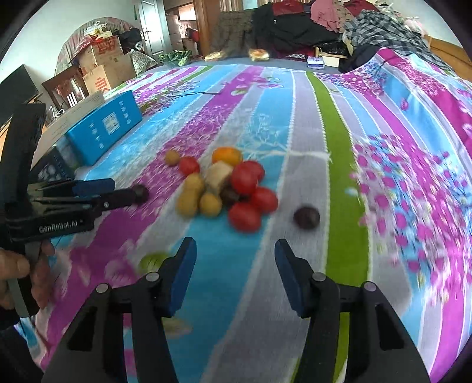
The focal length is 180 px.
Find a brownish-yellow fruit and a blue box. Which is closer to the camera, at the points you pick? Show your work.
Brownish-yellow fruit: at (210, 205), depth ≈ 17.0 cm
Blue box: at (96, 133), depth ≈ 24.7 cm
Comparison: 17.0 < 24.7
Answer: brownish-yellow fruit
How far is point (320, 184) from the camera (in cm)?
19.3
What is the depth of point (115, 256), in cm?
14.9
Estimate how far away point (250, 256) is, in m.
0.149
